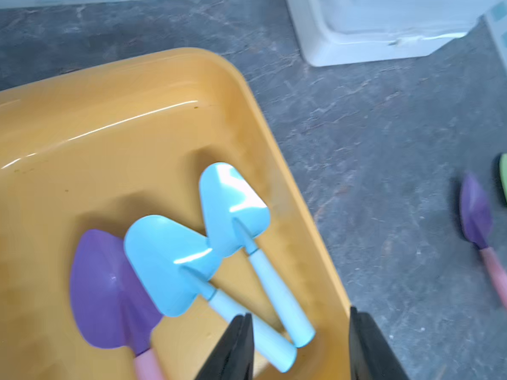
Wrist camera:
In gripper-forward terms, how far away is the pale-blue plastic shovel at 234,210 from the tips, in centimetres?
approx. 19.8 cm

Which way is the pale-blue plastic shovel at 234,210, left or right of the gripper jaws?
left

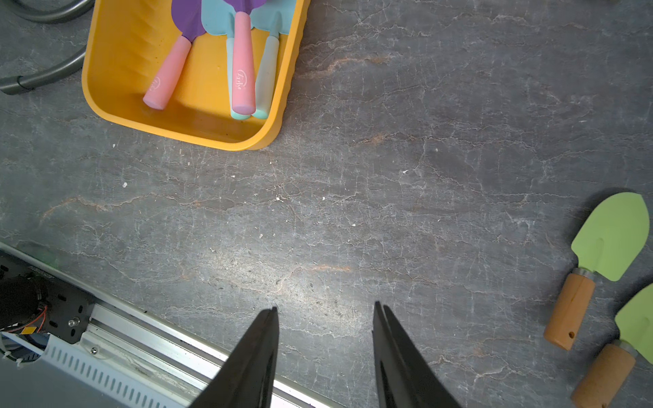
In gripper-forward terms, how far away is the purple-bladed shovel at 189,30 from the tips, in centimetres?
approx. 32.7 cm

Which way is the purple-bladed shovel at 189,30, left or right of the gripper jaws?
left

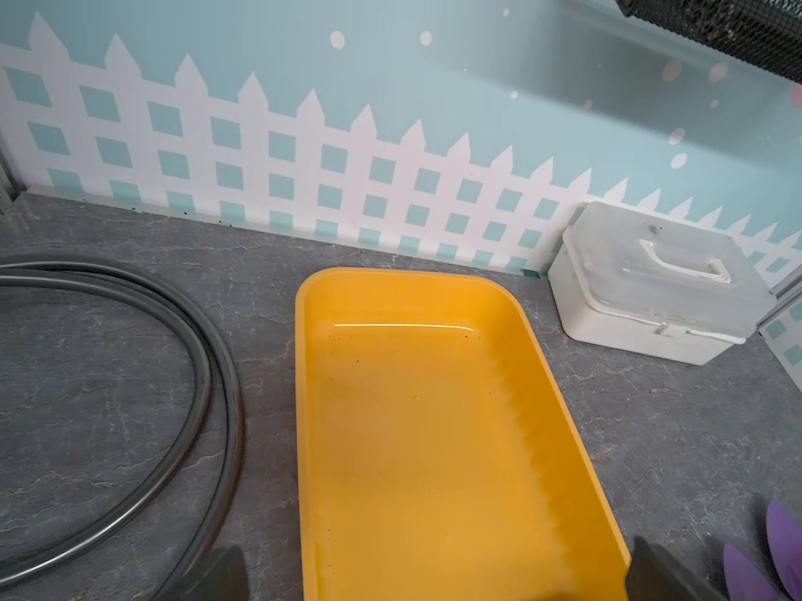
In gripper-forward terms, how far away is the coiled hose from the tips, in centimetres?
approx. 30.5 cm

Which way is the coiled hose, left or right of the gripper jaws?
left

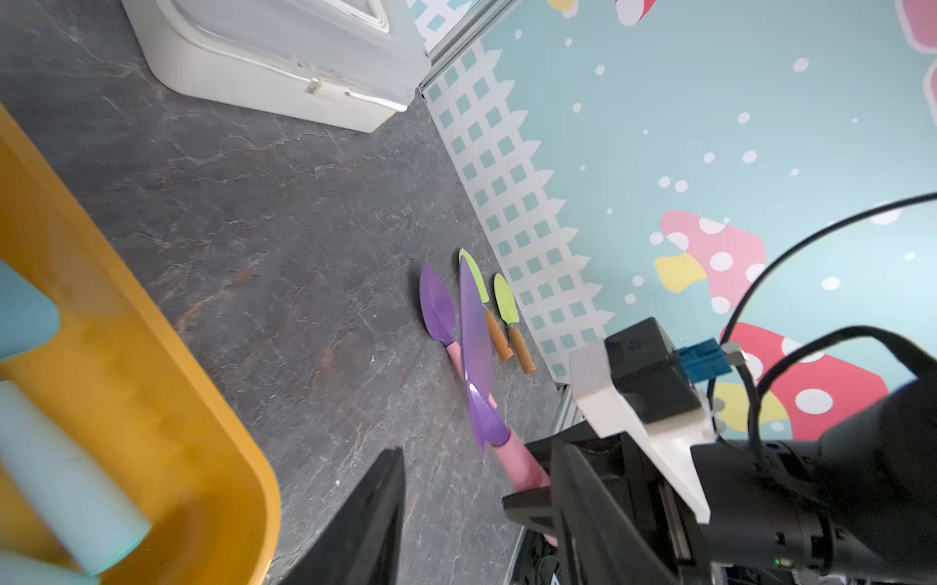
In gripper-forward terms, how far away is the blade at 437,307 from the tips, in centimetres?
approx. 34.4 cm

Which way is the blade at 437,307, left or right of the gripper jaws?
left

